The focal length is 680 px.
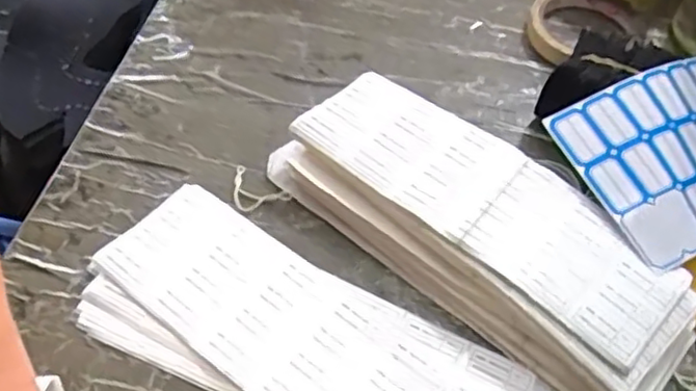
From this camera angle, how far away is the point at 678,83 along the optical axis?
1.471 feet

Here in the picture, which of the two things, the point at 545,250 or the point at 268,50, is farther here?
the point at 268,50

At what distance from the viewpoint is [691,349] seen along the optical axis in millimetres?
395

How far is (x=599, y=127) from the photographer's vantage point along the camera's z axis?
42.9 cm

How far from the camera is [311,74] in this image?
1.759 feet

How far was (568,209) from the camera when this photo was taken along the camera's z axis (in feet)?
1.34

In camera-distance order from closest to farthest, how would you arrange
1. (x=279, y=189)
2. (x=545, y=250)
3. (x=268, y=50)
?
(x=545, y=250) → (x=279, y=189) → (x=268, y=50)

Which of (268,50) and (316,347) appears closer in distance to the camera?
(316,347)

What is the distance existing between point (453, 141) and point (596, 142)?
0.297 ft

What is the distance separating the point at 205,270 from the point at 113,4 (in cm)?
37.5

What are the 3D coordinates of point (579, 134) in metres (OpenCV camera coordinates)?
(0.148, -0.039, 0.428)

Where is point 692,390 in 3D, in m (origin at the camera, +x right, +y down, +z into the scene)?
(0.202, 0.114, 0.383)

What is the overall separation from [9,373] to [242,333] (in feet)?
0.47

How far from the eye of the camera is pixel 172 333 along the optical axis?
39.8cm

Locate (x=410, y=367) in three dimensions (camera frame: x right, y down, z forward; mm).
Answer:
(36, 98, 384)

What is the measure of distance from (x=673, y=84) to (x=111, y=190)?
0.38m

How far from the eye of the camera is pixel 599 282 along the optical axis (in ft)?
1.24

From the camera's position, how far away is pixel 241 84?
525mm

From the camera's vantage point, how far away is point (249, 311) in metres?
0.41

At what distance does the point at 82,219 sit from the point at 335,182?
0.16 metres

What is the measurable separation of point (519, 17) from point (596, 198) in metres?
0.23

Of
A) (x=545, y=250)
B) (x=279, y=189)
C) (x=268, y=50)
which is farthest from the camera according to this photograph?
(x=268, y=50)

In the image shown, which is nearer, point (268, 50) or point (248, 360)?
point (248, 360)
